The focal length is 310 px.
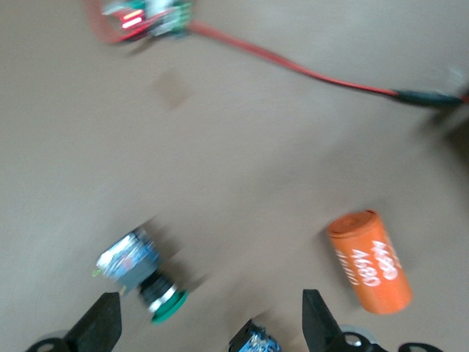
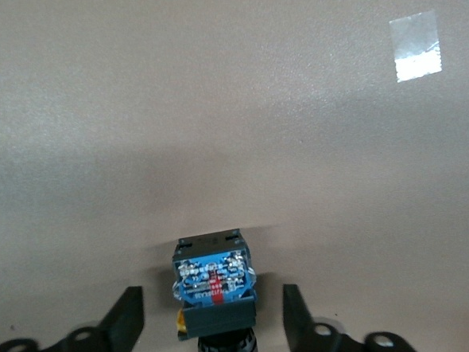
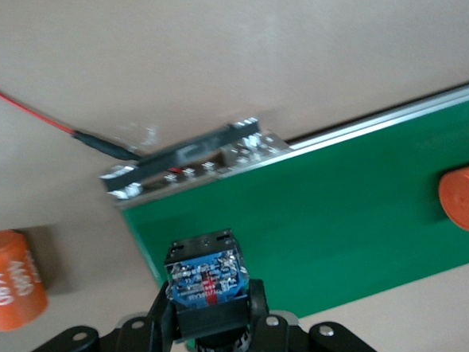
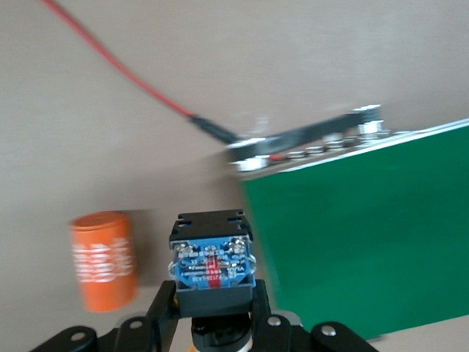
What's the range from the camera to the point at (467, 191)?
22.1 centimeters
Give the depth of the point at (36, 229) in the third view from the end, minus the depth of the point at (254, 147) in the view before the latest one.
-9.6 centimeters
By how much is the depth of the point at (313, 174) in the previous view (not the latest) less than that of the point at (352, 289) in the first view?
6.8 centimeters
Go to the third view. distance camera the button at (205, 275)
14.0 centimeters
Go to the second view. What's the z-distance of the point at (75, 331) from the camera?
10.8 centimeters
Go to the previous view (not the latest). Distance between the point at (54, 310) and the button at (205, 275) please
27.3 centimeters
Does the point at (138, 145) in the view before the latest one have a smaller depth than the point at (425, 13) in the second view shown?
no
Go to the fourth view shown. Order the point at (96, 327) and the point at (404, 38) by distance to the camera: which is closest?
the point at (404, 38)
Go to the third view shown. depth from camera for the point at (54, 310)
32.3 centimeters
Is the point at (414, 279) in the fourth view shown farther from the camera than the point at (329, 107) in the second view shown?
yes
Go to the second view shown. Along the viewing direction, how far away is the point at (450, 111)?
15.9 centimeters
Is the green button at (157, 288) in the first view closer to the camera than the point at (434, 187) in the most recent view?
no
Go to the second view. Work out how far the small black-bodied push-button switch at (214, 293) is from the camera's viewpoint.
13.7 centimeters
